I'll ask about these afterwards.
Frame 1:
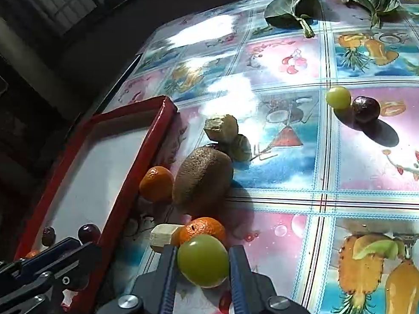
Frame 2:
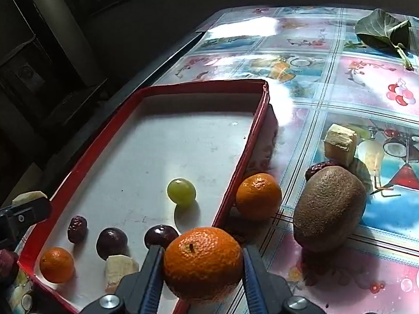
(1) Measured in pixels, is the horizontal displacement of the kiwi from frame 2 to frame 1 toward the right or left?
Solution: left
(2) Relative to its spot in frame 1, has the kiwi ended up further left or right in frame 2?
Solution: right
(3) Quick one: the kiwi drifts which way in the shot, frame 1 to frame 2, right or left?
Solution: right
